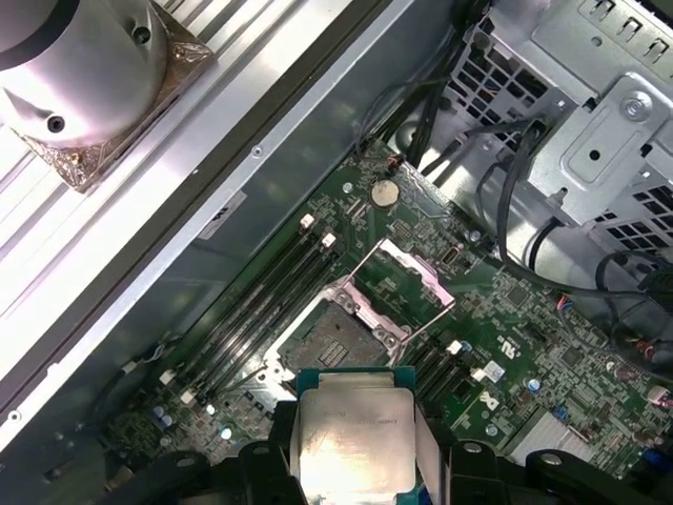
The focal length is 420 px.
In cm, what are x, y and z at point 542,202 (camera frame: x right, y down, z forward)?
(11.9, -3.1, 23.8)

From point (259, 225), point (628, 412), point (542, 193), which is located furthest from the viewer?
point (628, 412)

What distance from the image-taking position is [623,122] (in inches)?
9.04

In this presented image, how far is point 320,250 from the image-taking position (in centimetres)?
30.3

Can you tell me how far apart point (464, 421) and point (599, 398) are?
0.100m

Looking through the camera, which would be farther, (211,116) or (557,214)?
(211,116)

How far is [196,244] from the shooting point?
0.659 feet

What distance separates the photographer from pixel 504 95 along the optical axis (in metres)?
0.274

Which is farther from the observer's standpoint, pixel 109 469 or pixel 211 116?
pixel 211 116

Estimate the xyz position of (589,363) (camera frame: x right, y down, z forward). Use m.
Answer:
(0.185, 0.077, 0.300)

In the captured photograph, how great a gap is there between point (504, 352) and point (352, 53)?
234 mm

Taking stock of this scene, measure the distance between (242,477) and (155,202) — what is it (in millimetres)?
287

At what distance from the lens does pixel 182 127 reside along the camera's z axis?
1.132 ft

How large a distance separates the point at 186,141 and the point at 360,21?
0.727ft

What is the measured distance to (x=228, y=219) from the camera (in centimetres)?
21.5

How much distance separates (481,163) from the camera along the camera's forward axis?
12.87 inches

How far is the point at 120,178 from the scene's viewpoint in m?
0.343

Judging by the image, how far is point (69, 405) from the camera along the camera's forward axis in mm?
222

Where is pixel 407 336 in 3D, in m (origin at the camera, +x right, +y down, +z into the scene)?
(0.052, 0.056, 0.296)

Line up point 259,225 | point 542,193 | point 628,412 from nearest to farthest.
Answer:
point 542,193, point 259,225, point 628,412

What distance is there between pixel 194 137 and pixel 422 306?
0.229 metres

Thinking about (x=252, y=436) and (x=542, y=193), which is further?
(x=252, y=436)

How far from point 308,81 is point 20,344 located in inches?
12.97
